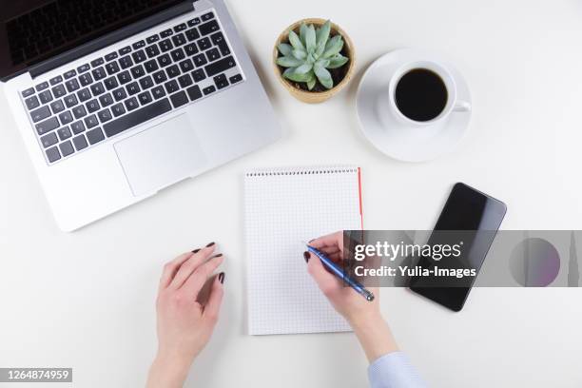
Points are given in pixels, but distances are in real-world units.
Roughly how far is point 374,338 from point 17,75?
2.53ft

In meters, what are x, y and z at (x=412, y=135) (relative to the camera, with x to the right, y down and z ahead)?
(0.21, -0.10, 0.85)

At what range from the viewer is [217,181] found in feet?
2.91

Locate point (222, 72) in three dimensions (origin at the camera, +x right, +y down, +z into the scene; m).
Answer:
(-0.12, -0.21, 0.86)

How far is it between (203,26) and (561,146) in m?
0.68

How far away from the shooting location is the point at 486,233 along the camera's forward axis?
87 centimetres

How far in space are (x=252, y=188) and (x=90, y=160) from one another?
290 millimetres

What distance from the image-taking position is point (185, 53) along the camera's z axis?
2.82ft

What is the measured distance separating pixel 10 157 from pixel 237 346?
0.54 metres

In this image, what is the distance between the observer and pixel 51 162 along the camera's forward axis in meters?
0.86

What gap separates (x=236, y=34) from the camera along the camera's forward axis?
0.87 m

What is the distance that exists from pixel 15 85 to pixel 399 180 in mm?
707

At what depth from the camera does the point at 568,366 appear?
86 centimetres

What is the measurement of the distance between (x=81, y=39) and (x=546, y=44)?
834 mm

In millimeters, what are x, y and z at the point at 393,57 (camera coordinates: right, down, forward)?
(183, -245, 868)

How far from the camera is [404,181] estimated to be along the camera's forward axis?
2.88ft

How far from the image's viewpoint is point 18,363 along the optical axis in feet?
2.87

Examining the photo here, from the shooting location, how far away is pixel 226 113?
858mm
